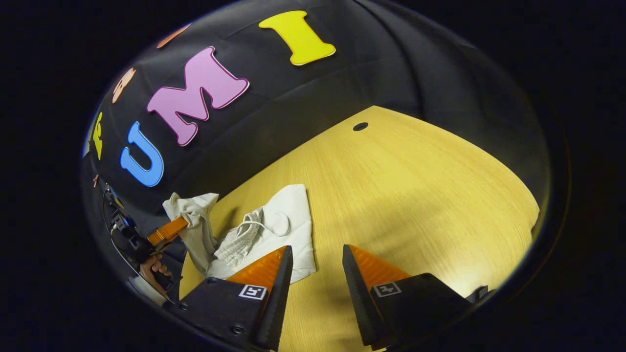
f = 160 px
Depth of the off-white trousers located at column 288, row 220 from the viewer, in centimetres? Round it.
28 centimetres

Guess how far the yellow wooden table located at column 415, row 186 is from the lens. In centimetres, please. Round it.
21 centimetres

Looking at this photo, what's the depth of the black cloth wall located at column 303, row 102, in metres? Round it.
0.47 metres

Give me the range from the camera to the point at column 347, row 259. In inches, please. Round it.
4 inches

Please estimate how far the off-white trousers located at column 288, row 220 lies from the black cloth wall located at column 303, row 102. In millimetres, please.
425 millimetres

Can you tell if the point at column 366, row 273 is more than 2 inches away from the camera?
yes

